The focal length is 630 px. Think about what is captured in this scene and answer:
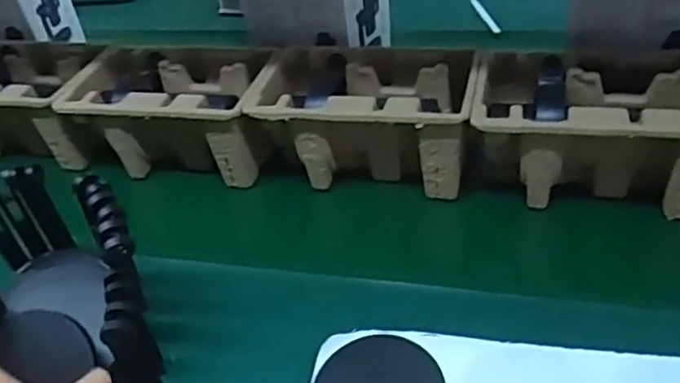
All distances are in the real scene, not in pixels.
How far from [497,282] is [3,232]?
19.27 inches

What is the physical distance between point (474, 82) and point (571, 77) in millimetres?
97

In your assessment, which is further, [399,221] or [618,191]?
[399,221]

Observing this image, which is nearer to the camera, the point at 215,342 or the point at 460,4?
the point at 215,342

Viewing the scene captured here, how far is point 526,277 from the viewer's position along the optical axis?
672mm

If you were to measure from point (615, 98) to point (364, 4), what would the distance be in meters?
0.340

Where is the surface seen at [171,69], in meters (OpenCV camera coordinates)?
(-0.200, -0.145, 0.746)

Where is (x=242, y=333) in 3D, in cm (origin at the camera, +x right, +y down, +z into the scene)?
(-8.4, 12.3, 54.4)

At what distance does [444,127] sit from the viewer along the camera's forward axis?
23.20 inches

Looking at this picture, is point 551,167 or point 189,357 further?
point 551,167

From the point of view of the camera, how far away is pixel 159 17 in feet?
3.648

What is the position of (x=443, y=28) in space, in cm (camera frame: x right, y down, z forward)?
(16.7, -26.2, 101.1)

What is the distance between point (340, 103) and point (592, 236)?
287mm

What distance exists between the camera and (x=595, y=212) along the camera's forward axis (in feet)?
2.065

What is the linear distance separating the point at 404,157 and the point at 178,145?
27.1cm

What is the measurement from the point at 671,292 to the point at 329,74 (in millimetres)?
418

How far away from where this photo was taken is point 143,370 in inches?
18.63

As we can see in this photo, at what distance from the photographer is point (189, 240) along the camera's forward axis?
2.514 feet

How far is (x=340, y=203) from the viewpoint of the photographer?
700mm

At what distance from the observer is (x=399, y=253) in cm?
70.7

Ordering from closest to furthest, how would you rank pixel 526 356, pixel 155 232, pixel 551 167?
pixel 526 356, pixel 551 167, pixel 155 232

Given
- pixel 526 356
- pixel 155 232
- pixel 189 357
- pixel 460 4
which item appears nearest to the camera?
pixel 526 356

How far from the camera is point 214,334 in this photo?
54.3 centimetres
